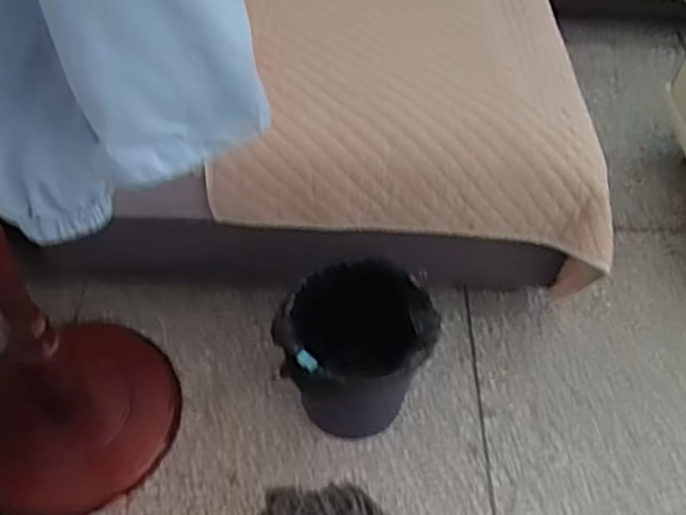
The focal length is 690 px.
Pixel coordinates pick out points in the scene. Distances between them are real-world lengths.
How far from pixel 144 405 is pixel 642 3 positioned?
1755 millimetres

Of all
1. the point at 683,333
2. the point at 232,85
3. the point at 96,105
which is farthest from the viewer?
the point at 683,333

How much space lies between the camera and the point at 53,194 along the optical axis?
607mm

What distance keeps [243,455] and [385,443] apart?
26.0 centimetres

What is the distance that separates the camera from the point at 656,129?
184.2 cm

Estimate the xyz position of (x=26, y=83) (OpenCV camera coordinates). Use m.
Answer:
(-0.249, -0.137, 0.553)

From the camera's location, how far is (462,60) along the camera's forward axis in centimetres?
127.6

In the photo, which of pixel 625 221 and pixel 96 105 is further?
pixel 625 221

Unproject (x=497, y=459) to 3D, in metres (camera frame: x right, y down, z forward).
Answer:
(0.286, 0.375, 1.270)

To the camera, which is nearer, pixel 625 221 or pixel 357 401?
pixel 357 401

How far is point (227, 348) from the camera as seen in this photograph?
4.599ft

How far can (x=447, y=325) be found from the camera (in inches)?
57.33

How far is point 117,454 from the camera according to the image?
124.3 centimetres

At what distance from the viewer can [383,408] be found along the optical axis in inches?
50.36

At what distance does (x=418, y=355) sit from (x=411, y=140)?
0.358m

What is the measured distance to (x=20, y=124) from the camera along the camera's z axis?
1.869 ft

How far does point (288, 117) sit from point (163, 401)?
1.897 ft

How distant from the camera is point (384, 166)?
1153 mm

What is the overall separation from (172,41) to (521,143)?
74.3 centimetres

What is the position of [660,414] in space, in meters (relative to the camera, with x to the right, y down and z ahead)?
(0.625, 0.308, 1.336)

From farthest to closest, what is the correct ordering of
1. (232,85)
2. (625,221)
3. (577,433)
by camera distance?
(625,221)
(577,433)
(232,85)

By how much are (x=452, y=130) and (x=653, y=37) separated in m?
1.252

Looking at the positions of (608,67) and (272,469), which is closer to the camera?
(272,469)
